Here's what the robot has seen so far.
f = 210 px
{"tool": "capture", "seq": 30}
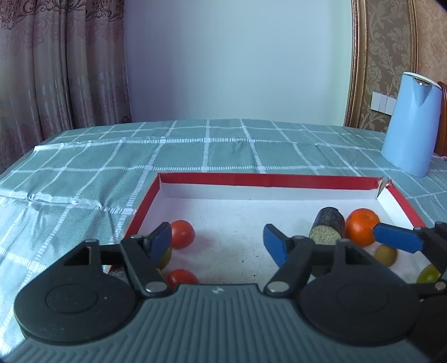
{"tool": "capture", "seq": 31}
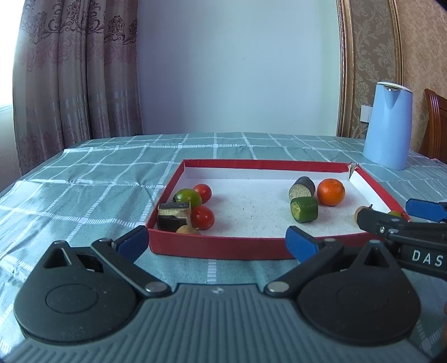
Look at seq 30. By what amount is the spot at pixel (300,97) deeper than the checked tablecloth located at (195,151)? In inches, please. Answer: 22.0
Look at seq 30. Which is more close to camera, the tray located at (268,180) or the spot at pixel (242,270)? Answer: spot at pixel (242,270)
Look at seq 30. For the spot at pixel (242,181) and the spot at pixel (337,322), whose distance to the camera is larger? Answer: spot at pixel (242,181)
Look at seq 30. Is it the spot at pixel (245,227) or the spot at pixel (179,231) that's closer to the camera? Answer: spot at pixel (179,231)
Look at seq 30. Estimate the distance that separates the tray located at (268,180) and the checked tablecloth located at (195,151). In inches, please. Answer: 7.0
